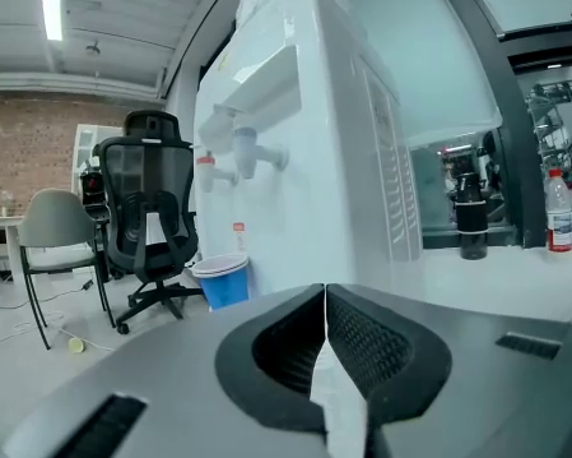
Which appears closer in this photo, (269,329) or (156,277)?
(269,329)

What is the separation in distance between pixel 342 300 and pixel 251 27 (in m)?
0.293

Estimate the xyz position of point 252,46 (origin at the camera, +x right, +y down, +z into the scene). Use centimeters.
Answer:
(-4.7, -19.8, 15.8)

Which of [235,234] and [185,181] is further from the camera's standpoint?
[185,181]

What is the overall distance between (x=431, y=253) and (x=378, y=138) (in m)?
0.570

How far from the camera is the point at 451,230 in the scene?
0.544 m

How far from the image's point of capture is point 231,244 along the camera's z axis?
0.302 meters

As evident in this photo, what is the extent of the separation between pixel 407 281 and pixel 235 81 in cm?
32.3

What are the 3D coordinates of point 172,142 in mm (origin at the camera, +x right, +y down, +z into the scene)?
(-605, -420, 888)

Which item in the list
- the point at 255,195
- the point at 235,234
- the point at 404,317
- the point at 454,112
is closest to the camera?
the point at 404,317

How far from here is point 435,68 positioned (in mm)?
424

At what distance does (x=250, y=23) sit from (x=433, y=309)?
12.77 inches

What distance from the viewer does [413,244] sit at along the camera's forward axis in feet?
0.820

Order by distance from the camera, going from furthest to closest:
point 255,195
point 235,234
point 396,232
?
point 235,234 > point 255,195 > point 396,232

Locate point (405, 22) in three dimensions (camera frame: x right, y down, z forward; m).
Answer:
(0.482, -0.873, 0.424)

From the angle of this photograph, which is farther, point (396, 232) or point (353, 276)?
point (396, 232)

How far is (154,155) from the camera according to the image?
851mm

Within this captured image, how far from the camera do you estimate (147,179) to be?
877mm

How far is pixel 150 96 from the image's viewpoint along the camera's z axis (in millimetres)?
2296

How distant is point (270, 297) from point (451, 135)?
0.772m

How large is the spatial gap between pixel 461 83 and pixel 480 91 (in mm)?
76

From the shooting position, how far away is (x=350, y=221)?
125 millimetres

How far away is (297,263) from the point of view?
204 millimetres
